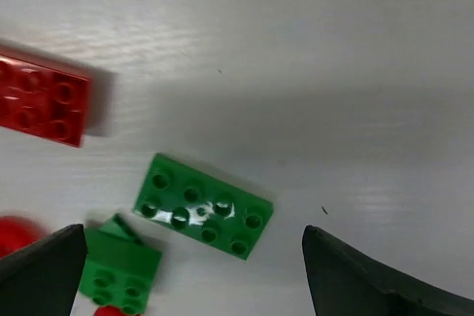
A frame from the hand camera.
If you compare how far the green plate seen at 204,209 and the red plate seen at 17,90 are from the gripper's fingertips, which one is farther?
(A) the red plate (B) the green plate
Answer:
(A)
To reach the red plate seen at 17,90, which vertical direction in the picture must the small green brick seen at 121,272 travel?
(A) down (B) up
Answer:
(B)
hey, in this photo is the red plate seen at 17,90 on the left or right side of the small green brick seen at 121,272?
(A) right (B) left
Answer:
(B)
